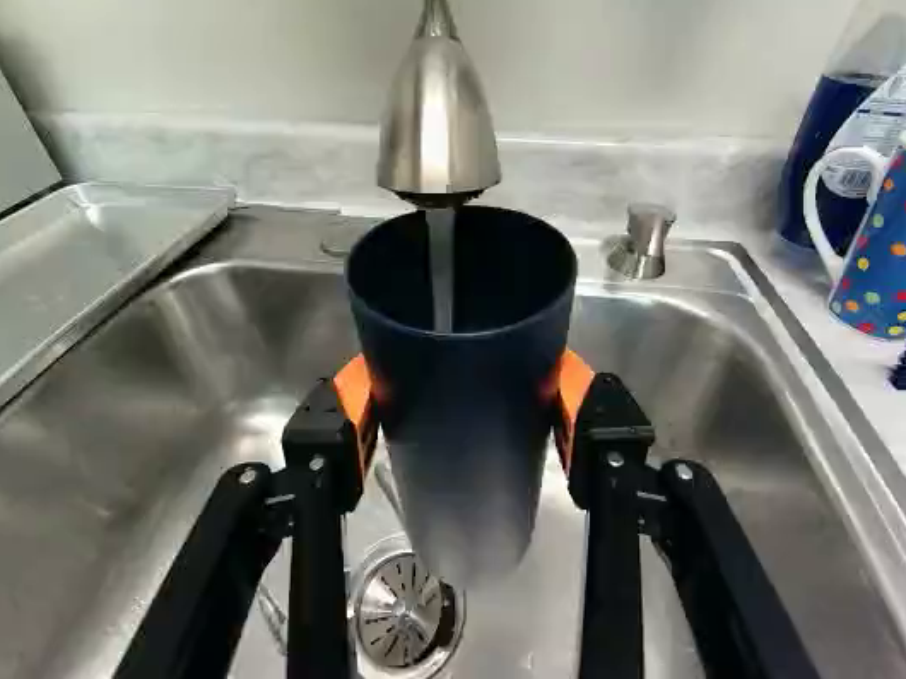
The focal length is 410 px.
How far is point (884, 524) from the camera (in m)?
0.22
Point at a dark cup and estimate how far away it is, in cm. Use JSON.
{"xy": [467, 395], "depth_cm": 12.0}
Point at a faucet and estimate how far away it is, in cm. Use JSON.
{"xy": [436, 156], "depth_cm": 15.2}
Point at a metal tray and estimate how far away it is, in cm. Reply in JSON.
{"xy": [4, 301], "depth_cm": 35.1}
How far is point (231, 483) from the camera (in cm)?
11.6
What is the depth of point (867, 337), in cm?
32.3
